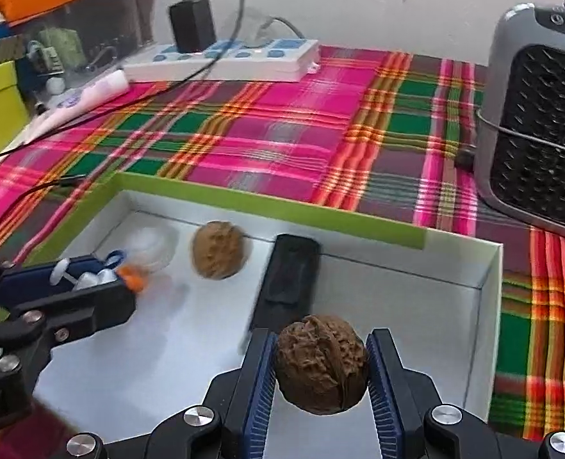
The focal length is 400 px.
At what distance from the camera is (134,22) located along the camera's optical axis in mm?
572

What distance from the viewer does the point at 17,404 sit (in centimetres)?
8.9

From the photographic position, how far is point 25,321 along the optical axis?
0.11m

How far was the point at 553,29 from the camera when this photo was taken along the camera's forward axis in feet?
0.45

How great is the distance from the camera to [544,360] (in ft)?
0.50

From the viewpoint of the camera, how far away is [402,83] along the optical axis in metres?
0.37

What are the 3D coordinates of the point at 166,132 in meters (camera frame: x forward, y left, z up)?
(0.352, 0.110, 0.091)

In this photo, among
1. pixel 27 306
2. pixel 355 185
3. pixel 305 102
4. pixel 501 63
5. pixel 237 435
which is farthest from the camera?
pixel 305 102

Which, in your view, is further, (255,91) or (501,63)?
(255,91)

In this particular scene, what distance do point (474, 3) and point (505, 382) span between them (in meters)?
0.47

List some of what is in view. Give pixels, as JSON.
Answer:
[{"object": "tray", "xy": [487, 305]}]

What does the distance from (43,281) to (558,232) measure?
0.920 ft

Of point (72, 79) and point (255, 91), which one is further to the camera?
point (72, 79)

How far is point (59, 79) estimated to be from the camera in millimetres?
514

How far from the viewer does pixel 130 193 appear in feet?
0.84

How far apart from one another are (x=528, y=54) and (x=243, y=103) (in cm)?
27.1

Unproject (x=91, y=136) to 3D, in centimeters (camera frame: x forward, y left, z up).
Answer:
(37.7, 20.4, 9.9)
